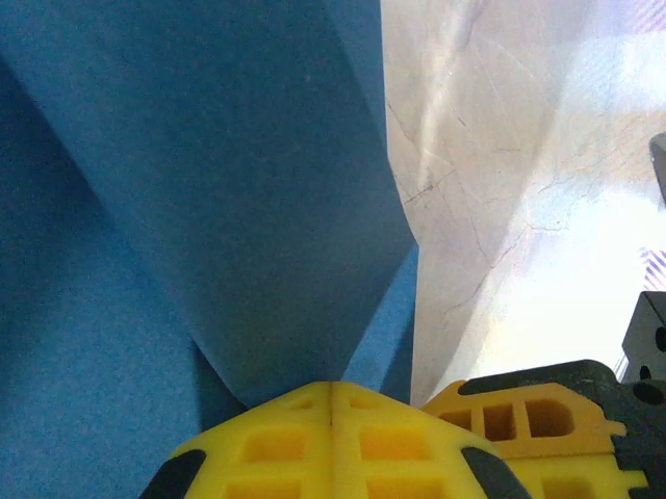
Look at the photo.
what is distance of the spot at pixel column 540, row 162 to the camera
That's 17.0 centimeters.
If I'm looking through this camera, how far away is the spot at pixel column 270, row 64?
The camera is 6.6 centimeters from the spot at pixel column 270, row 64.
Would you say the spot at pixel column 466, row 205 sits under 5.6 centimeters away from the camera?
no
checking depth order, the spot at pixel column 561, row 357 or the spot at pixel column 437, row 402 nearer the camera?
the spot at pixel column 437, row 402
Depth of the spot at pixel column 280, row 225 from the viewer?
Its depth is about 7.4 centimeters.
